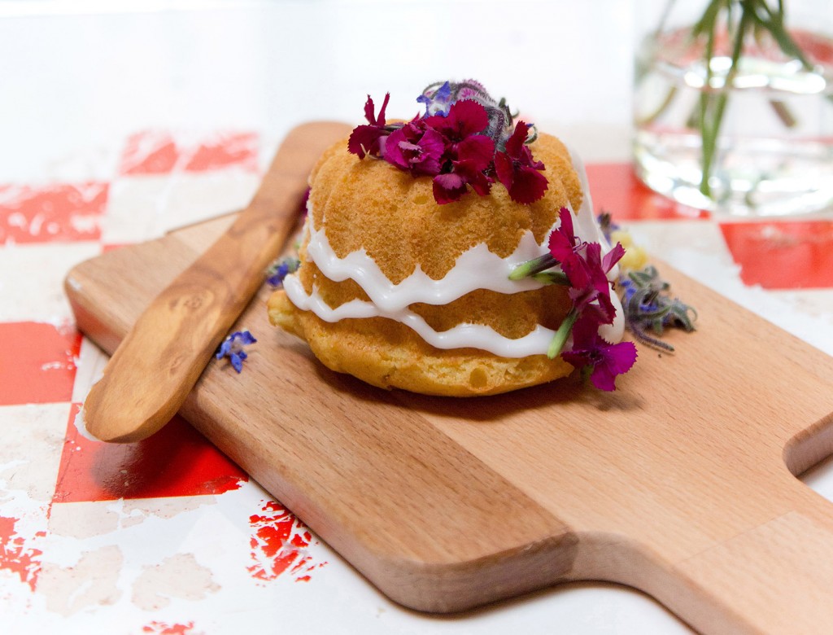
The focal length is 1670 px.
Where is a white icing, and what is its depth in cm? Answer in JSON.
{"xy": [448, 286], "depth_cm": 42.9}
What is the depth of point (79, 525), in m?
0.417
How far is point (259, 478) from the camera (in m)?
0.427
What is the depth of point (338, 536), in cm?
40.1
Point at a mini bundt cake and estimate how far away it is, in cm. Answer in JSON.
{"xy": [436, 252], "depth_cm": 42.9}
